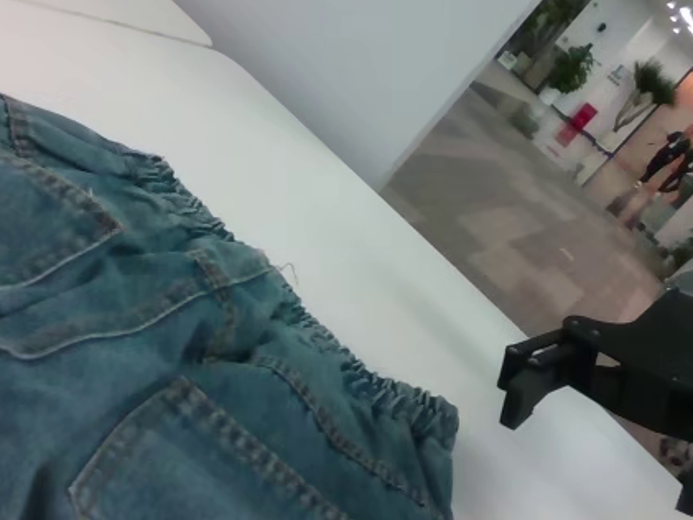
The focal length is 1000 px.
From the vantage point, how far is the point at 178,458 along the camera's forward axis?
0.35 meters

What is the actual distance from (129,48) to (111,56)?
4.1 cm

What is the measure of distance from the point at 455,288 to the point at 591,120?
465.7 cm

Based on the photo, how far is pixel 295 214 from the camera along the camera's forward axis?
68.2 centimetres

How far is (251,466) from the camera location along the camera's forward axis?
1.215ft

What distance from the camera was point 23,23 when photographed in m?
0.63

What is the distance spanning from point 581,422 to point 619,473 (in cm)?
5.0

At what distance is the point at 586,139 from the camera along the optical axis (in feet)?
17.20

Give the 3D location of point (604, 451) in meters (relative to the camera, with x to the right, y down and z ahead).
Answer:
(0.185, 0.137, 0.720)

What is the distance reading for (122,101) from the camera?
0.64 m

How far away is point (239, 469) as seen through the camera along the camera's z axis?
0.36m

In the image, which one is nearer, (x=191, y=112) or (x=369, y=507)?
(x=369, y=507)

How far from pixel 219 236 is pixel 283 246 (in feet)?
0.42

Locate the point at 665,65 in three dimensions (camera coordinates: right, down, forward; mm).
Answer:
(1644, -1007, 5107)

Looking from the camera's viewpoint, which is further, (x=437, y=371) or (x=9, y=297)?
(x=437, y=371)

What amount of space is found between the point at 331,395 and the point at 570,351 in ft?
0.39

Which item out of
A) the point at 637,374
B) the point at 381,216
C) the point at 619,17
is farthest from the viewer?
the point at 619,17

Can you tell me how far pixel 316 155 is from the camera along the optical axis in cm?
83.8

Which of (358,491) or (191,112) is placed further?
(191,112)

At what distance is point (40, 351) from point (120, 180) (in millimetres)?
174

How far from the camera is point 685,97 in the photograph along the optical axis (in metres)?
5.10

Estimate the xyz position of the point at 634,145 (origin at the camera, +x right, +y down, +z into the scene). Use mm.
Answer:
(1501, -598, 5177)

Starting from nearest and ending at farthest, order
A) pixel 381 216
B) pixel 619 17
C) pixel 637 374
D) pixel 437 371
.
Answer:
pixel 637 374 → pixel 437 371 → pixel 381 216 → pixel 619 17
